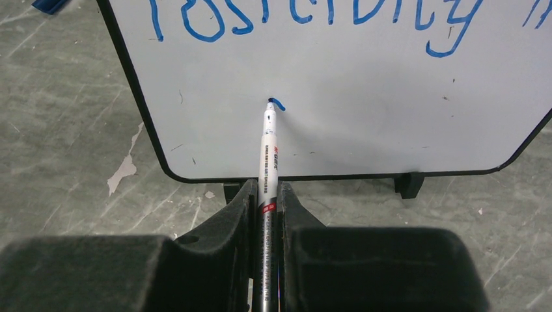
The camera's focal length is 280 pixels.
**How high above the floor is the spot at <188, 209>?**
about 0.0 in

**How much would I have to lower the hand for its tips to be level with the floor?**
about 4.6 in

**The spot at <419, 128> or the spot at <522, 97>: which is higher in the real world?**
the spot at <522, 97>

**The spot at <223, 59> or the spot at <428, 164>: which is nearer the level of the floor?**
the spot at <428, 164>

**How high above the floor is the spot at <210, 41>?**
about 4.6 in

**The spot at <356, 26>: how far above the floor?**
about 5.0 in

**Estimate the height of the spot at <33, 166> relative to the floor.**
about 0.0 in

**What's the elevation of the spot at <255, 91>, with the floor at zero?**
about 3.6 in

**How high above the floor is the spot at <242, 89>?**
about 3.7 in

